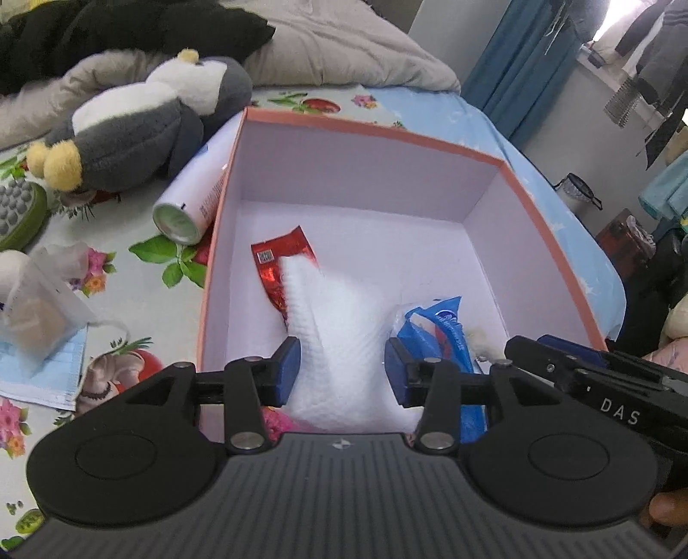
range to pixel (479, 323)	34.0 centimeters
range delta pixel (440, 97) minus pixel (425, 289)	39.1 centimeters
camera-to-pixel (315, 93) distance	55.7 centimeters
